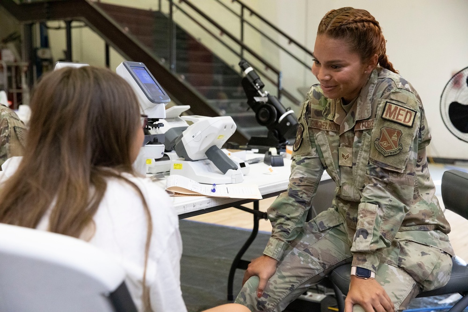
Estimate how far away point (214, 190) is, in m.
1.527
